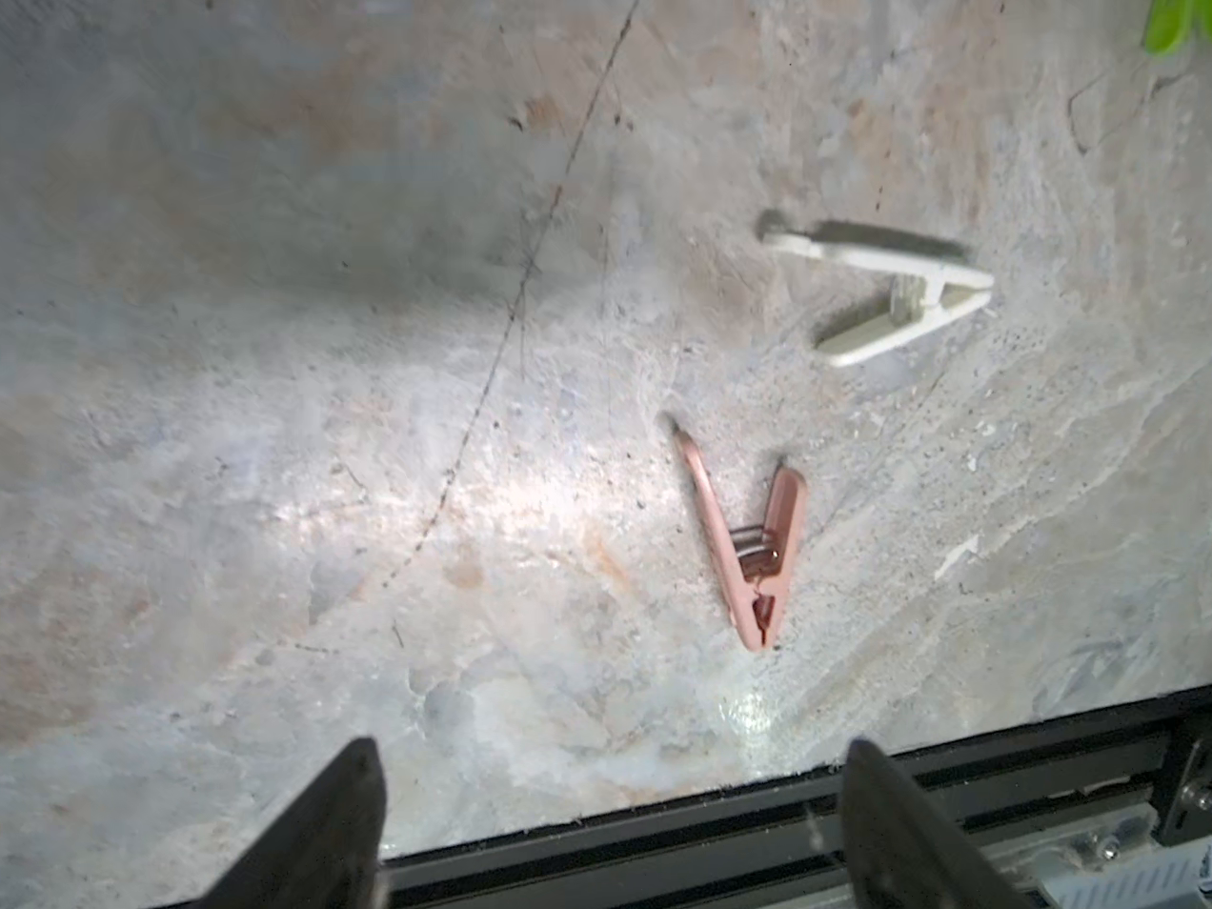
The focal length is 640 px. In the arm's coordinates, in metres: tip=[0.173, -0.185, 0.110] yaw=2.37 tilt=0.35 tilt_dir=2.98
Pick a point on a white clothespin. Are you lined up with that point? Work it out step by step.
White clothespin: pixel (940, 289)
Going straight down, the gripper lands at: (515, 486)
Error right in the picture ≈ 0.137 m
Error up in the picture ≈ 0.050 m
Picture right, in the arm's axes = (cos(yaw), sin(yaw)) = (cos(2.37), sin(2.37)) = (-0.717, 0.697)
Picture up, in the arm's axes = (-sin(yaw), cos(yaw)) = (-0.697, -0.717)
Move = error right × picture right + error up × picture up = 0.137 × (-0.717, 0.697) + 0.050 × (-0.697, -0.717) = (-0.133, 0.060) m
Goal = tip + move = (0.173, -0.185) + (-0.133, 0.060) = (0.040, -0.125) m
Distance to move = √((-0.133)² + 0.060²) = 0.146 m
Lined up (within 0.02 m)? 0.146 ≥ 0.02, so no
